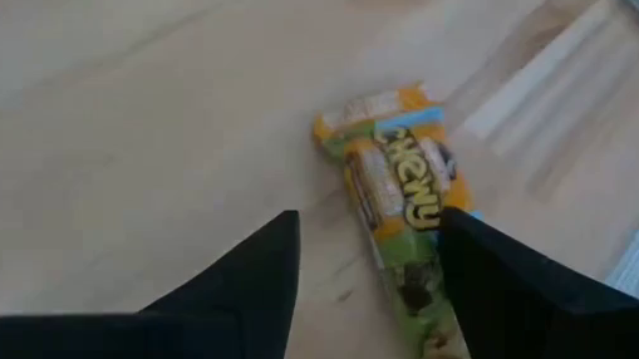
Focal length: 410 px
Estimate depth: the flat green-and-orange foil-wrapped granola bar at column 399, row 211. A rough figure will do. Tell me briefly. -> Estimated at 11cm.
